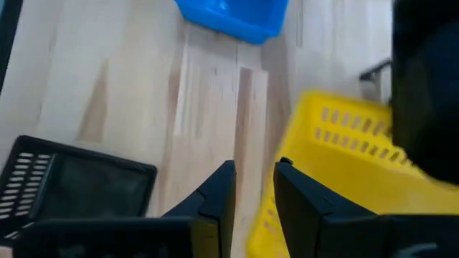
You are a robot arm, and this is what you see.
In the tool frame, the black basket at pixel (44, 188) is offset from the fingertips by 25.1 cm left, 11.7 cm down and 15.0 cm forward.
From the wrist cam's viewpoint, getting the tool on the blue basket at pixel (252, 29) means going up.
From the viewpoint of this photo, the blue basket at pixel (252, 29) is 32.4 cm away.
